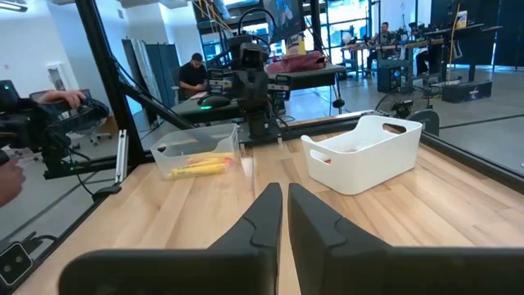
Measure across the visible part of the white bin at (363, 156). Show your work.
Actual size ~ 20.5 cm
Opposite edges: (309, 171), (419, 136)
Size in the image = sqrt((419 - 309)**2 + (171 - 136)**2) = 115 px
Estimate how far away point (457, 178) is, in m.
0.439
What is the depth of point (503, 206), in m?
0.359
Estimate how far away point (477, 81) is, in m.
3.656
